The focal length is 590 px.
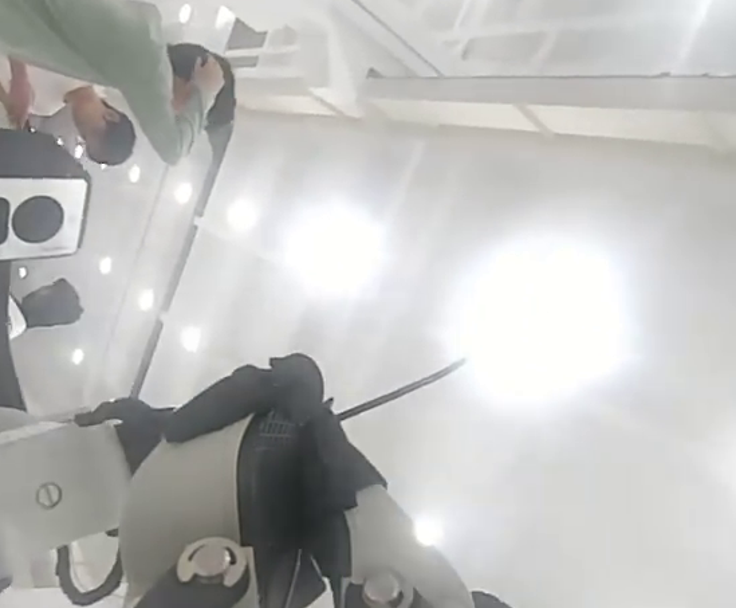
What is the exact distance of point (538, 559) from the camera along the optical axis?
12.559ft

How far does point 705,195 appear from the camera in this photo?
12.549ft

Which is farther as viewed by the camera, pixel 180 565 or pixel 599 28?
pixel 599 28

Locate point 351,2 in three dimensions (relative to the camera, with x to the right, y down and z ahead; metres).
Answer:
(-0.181, -2.256, 5.420)

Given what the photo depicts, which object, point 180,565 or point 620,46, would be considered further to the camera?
point 620,46

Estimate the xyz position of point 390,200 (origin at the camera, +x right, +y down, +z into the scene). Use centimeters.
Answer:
(15.0, -74.8, 526.2)

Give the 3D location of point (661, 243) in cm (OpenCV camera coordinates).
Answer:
(171.1, -27.2, 390.4)

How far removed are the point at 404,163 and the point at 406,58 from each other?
893mm

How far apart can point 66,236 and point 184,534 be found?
0.486 ft

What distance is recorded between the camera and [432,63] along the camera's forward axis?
17.827 ft

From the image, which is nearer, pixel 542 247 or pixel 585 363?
pixel 585 363

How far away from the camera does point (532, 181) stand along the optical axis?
14.951ft

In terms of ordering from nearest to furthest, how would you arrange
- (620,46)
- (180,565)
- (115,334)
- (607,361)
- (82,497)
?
(180,565), (82,497), (607,361), (620,46), (115,334)

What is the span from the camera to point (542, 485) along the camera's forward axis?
3929 millimetres

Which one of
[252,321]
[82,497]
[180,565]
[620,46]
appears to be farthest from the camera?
[252,321]

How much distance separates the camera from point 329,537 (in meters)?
0.106

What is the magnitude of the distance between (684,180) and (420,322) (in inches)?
73.45

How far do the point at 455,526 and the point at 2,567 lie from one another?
174.60 inches

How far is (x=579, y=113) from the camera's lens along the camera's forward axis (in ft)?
13.909

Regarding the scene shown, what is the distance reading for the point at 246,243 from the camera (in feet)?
20.058

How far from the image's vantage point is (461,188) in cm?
489.7

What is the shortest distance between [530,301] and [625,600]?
2017 mm

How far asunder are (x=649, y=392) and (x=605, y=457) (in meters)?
0.459
